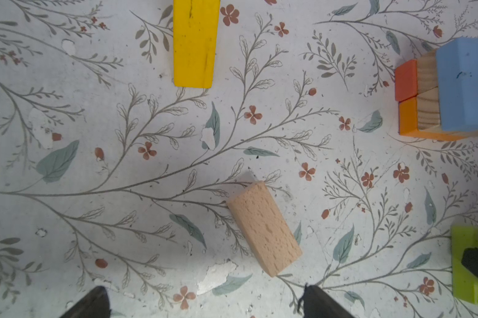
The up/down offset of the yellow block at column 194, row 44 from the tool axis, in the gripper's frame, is 4 inches up.
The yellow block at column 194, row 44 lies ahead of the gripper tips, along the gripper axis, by 4 inches.
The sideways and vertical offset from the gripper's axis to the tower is 7 inches to the right and 3 inches up.
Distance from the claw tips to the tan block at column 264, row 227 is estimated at 3 inches.
